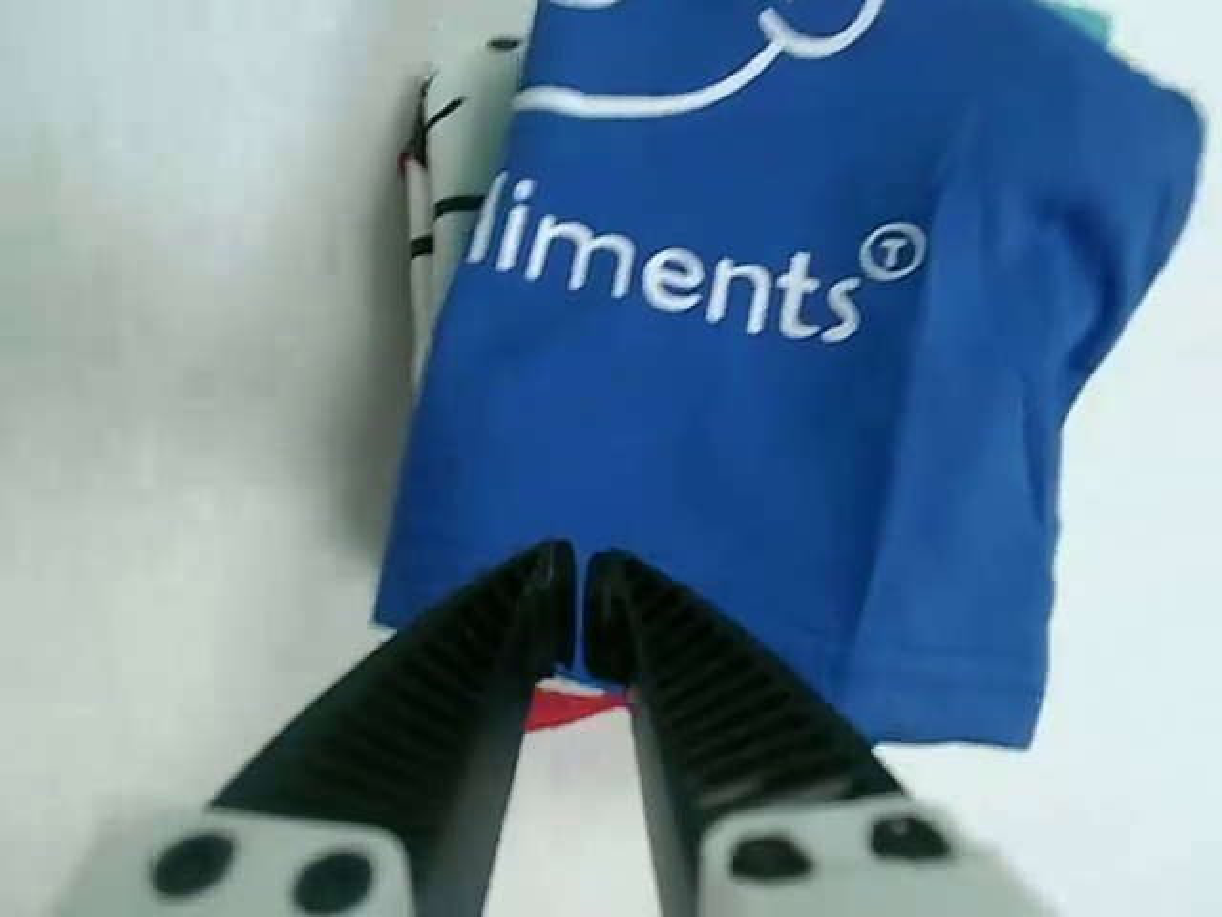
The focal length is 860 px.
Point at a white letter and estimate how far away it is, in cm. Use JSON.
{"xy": [673, 276], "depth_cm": 19.3}
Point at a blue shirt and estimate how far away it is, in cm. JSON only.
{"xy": [791, 295], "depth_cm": 19.8}
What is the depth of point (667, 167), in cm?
19.4
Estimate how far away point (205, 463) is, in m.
0.230
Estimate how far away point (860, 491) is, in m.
0.193
